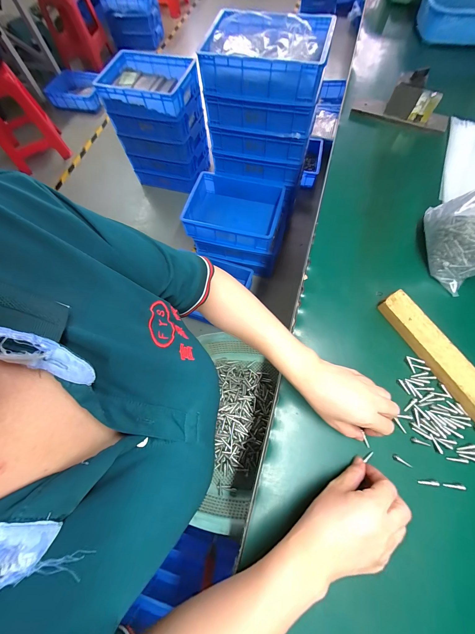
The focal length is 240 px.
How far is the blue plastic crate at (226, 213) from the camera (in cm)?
113.1
